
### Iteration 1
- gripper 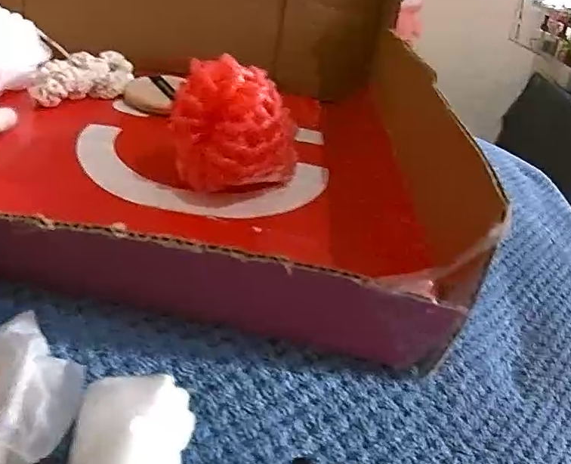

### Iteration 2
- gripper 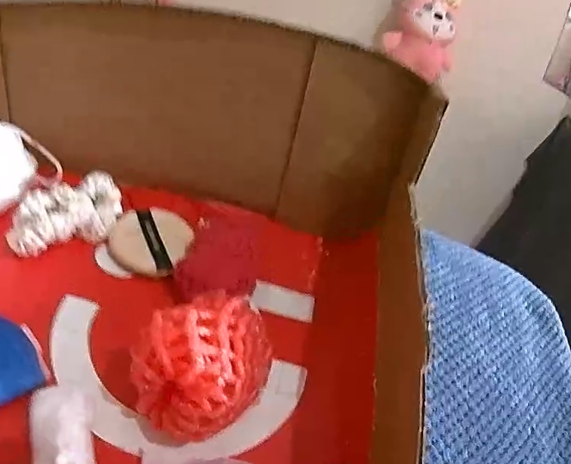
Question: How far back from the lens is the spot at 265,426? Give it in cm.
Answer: 20.6

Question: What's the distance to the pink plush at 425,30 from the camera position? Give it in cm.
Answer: 97.8

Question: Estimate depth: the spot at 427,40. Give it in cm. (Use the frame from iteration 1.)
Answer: 113.8

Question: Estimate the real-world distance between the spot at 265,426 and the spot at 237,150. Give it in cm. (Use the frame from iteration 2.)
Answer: 17.6

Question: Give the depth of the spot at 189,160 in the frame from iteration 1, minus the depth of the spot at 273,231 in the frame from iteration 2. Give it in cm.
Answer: -12.6

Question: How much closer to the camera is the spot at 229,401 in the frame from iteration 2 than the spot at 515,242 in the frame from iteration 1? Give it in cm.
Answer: 9.6

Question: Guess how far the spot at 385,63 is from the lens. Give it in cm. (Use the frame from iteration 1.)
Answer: 28.9

